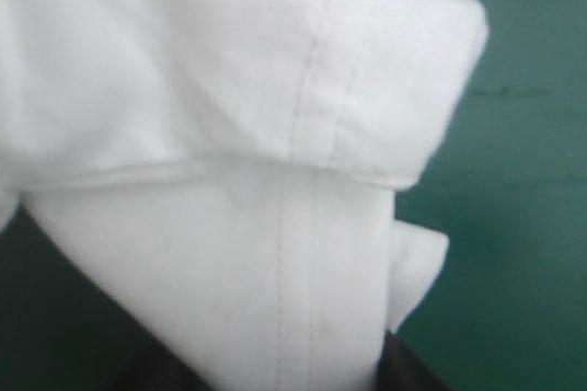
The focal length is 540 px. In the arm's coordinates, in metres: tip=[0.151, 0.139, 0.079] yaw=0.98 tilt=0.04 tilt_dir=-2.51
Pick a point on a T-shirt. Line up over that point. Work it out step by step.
T-shirt: pixel (275, 298)
Spot straight below the gripper: (279, 369)
Error right in the image ≈ -0.001 m
Error up in the image ≈ 0.026 m
Image right, in the arm's axes = (cos(yaw), sin(yaw)) = (cos(0.98), sin(0.98)) = (0.557, 0.830)
Image up, in the arm's axes = (-sin(yaw), cos(yaw)) = (-0.830, 0.557)
Move = error right × image right + error up × image up = -0.001 × (0.557, 0.830) + 0.026 × (-0.830, 0.557) = (-0.022, 0.014) m
New position = tip + move = (0.151, 0.139) + (-0.022, 0.014) = (0.129, 0.153) m
Distance to move = √((-0.022)² + 0.014²) = 0.026 m
Lined up before moving (within 0.02 m)? 0.026 ≥ 0.02, so no
